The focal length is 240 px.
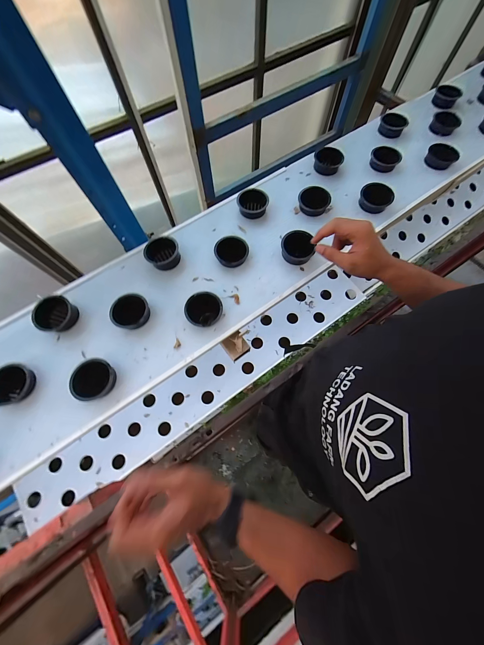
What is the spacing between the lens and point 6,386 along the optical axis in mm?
427

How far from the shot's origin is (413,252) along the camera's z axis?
60.82 inches

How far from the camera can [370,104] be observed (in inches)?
55.77

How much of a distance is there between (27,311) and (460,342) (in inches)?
32.09

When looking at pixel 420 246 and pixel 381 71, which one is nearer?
pixel 381 71

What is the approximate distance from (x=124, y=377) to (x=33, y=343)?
213 mm

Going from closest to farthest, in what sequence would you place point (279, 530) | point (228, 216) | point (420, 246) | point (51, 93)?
1. point (279, 530)
2. point (51, 93)
3. point (228, 216)
4. point (420, 246)

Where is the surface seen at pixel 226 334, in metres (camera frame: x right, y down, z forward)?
(-0.033, 0.024, 0.486)

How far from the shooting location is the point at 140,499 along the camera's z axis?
0.934ft

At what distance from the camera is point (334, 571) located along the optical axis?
0.901 feet

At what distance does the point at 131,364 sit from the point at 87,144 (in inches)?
16.65

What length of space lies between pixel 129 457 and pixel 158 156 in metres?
2.33

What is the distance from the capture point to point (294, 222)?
59.1 centimetres

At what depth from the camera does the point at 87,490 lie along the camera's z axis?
1.05 meters

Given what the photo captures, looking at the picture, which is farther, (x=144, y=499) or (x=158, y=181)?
(x=158, y=181)

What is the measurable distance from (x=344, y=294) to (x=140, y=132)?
1265mm

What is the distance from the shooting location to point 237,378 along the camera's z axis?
1217mm

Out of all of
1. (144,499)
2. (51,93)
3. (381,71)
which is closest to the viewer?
(144,499)

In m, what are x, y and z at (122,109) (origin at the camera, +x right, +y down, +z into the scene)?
(-0.501, -0.896, 0.993)

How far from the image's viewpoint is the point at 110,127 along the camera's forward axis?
106.3 centimetres

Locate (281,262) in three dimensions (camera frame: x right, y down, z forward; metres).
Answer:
(0.092, -0.140, 0.551)

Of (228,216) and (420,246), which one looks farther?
(420,246)

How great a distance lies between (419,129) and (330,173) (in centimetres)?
31.4
